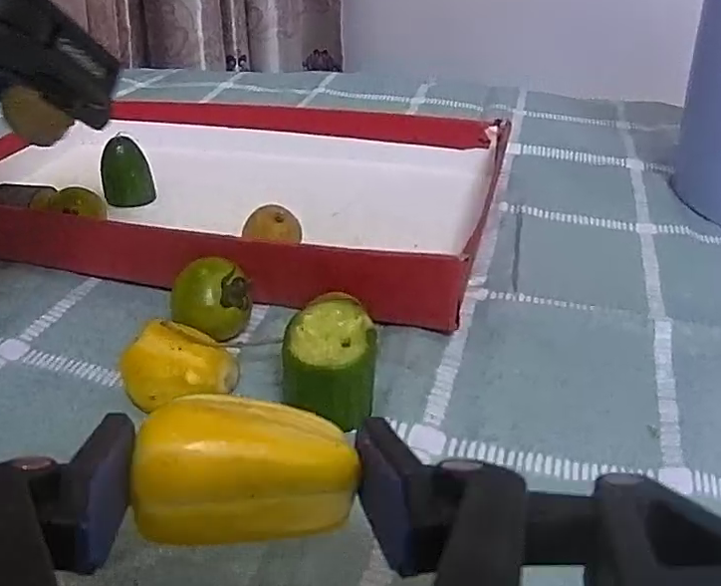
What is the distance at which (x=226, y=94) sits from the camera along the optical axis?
0.64m

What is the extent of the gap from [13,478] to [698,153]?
1.458ft

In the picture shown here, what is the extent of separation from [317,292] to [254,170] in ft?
0.58

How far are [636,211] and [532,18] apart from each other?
0.91 m

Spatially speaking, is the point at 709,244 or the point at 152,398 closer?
the point at 152,398

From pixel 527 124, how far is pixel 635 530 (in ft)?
1.75

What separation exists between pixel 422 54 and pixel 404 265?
45.18 inches

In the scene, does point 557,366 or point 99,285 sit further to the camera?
point 99,285

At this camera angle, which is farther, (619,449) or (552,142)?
(552,142)

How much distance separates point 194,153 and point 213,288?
0.23 meters

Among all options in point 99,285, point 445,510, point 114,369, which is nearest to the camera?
point 445,510

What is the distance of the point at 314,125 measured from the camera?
0.48 metres

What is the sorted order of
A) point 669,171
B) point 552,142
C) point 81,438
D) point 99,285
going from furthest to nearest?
point 552,142, point 669,171, point 99,285, point 81,438

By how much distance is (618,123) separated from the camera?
591 millimetres

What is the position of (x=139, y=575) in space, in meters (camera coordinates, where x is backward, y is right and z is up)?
(-0.199, -0.062, -0.083)

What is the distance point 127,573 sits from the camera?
0.20 meters

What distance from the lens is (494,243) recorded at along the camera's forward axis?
39.0cm

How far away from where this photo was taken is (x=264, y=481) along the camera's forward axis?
0.12 m

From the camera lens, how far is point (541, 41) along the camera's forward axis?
1.23 meters

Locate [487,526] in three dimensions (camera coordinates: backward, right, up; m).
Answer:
(-0.083, 0.015, -0.027)

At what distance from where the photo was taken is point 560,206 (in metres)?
0.44

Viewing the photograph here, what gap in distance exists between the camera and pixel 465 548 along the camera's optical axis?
7.8 centimetres

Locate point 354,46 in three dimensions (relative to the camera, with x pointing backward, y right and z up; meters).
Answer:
(-1.421, -0.005, 0.488)
